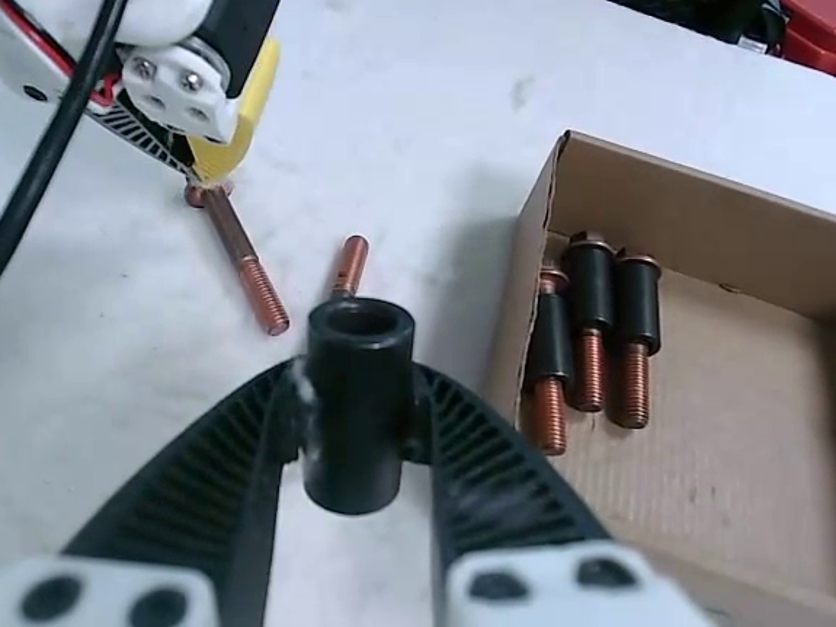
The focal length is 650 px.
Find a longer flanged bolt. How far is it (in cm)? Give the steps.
Pixel: (637, 271)
Edge pixels: (634, 428), (638, 254)
Size in pixels = √((638 − 634)² + (428 − 254)²) = 174 px
Physical size ≈ 6.8 cm
Distance from the camera = focal length × physical size ÷ size in pixels = 650 × 6.8 ÷ 174 = 25.4 cm
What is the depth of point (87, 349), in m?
0.219
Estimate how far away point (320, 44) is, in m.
0.335
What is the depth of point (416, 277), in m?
0.260
